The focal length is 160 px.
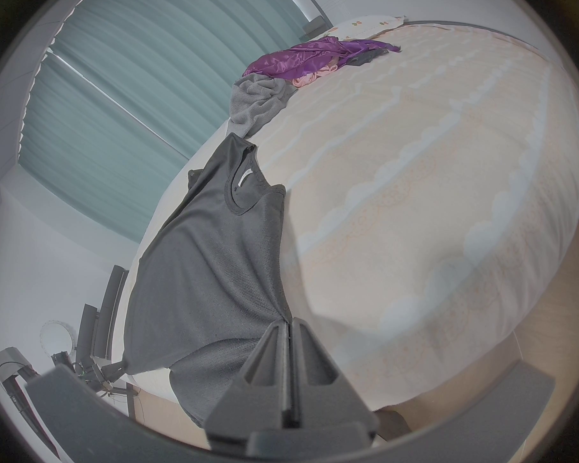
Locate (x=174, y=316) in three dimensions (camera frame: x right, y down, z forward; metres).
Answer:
(-0.153, 0.113, 0.174)

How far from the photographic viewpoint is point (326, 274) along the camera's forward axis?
0.103 metres

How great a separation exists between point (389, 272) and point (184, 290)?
22.5cm

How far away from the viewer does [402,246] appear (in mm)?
82

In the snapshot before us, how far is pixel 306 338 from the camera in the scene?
0.220 ft

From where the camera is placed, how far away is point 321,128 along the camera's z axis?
0.195 meters

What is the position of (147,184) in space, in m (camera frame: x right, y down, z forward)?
(-1.613, -0.548, 1.472)

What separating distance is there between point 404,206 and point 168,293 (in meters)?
0.307

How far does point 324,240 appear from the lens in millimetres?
117

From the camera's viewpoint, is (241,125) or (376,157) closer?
(376,157)

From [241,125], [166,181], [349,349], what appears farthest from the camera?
[166,181]

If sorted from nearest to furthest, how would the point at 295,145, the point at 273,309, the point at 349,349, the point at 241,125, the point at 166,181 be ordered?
the point at 349,349
the point at 273,309
the point at 295,145
the point at 241,125
the point at 166,181

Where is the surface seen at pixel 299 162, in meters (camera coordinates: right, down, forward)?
(0.012, -0.080, 0.184)

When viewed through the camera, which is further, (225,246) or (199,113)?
(199,113)

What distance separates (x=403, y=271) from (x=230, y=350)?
13.4cm

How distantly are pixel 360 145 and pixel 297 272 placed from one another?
13.0 centimetres

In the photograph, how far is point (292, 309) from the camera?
0.103 m

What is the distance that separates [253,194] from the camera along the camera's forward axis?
190 millimetres

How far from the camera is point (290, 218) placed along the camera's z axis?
0.148 meters

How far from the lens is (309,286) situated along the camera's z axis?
106 millimetres

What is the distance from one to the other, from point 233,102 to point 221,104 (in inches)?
49.75

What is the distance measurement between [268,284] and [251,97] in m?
0.413

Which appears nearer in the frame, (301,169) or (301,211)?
(301,211)
